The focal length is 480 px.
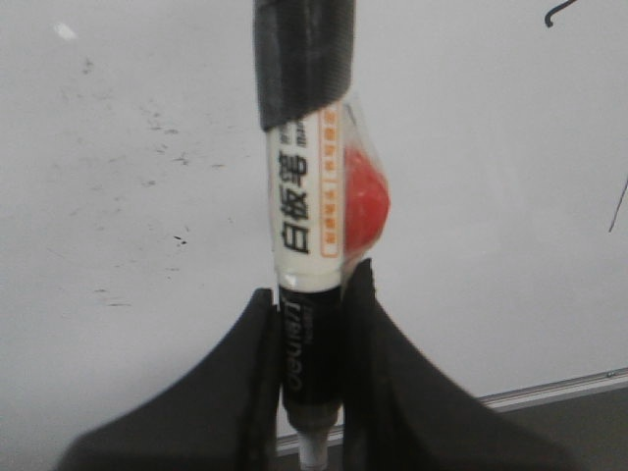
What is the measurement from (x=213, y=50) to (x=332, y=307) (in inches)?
7.13

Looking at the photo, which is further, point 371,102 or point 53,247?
point 53,247

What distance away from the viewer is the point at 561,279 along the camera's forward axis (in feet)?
1.029

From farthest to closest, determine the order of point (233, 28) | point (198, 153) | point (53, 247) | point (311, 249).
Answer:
1. point (53, 247)
2. point (198, 153)
3. point (233, 28)
4. point (311, 249)

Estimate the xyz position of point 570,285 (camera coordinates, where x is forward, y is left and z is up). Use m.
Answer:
(0.315, -0.166, -0.046)

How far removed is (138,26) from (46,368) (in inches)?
9.21

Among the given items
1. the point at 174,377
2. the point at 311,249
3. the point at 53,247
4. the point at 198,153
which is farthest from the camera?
the point at 174,377

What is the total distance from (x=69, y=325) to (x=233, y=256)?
4.60 inches

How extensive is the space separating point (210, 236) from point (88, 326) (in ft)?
0.340

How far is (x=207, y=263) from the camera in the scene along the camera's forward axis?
296mm

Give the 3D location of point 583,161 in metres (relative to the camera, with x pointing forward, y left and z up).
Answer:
(0.281, -0.156, 0.030)

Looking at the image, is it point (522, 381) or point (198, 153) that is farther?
point (522, 381)

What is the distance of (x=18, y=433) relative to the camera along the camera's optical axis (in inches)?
14.17

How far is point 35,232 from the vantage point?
281 mm

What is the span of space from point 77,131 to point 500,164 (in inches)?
9.28

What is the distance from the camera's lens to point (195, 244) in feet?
0.952

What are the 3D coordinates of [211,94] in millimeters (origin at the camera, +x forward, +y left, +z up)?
(253, 54, 62)

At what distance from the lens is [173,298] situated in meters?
0.306

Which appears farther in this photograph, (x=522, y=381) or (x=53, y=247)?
(x=522, y=381)

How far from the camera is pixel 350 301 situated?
0.362 ft

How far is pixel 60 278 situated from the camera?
0.295m

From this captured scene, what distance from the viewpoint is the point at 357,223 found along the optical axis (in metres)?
0.112

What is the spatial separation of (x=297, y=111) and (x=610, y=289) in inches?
12.03
